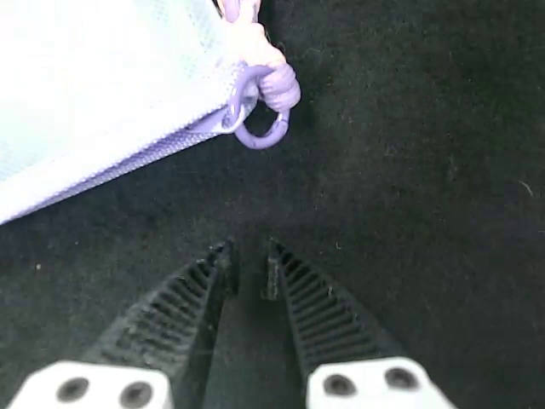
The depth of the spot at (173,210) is 14.7 cm.
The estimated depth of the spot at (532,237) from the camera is 15.0 cm.
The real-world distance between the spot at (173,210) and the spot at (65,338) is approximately 6.2 cm.
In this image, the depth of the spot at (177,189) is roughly 14.7 cm.
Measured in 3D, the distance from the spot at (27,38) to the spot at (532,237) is 20.6 cm.
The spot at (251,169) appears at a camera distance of 14.8 cm.
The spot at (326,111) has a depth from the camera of 15.1 cm.
